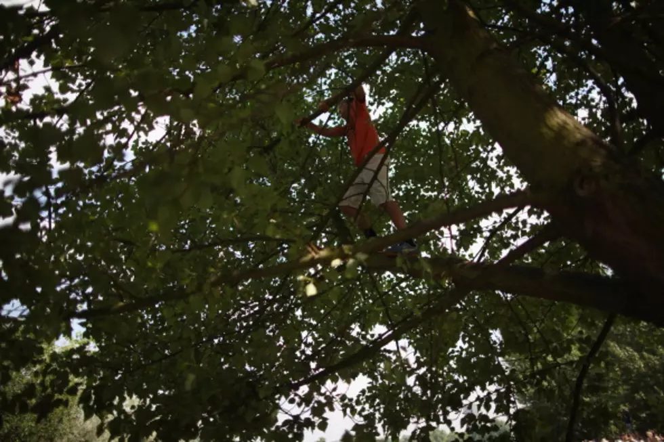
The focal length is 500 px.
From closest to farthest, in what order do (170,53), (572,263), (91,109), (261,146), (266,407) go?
1. (91,109)
2. (170,53)
3. (266,407)
4. (261,146)
5. (572,263)

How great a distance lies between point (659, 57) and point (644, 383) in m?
20.4

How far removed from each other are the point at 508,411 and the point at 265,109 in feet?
8.92

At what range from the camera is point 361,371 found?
455 cm

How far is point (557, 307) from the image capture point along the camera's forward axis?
4875 millimetres

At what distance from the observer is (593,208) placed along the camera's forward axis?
2010 mm

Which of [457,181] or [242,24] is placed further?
[457,181]

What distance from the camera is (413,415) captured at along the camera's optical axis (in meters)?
3.36

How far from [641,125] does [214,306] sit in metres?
4.99

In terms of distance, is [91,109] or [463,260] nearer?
[91,109]

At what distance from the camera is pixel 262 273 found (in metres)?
2.08

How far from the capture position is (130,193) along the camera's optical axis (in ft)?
8.43

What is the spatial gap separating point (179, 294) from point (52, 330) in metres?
0.50

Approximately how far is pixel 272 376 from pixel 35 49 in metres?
2.04

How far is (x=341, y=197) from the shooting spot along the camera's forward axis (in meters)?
3.07

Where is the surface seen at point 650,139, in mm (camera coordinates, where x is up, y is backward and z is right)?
(535, -3254, 2079)

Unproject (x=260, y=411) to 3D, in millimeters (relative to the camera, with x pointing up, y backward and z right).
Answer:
(-941, -2459, -352)

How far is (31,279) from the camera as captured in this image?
1650 millimetres

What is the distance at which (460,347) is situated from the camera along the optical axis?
20.9 feet

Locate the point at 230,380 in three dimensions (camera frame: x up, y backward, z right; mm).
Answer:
(-838, -2625, -533)

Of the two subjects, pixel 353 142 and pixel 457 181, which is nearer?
pixel 353 142

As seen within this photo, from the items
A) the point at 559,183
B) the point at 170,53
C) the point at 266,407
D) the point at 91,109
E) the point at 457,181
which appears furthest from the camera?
the point at 457,181

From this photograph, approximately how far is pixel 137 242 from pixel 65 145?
1419 millimetres
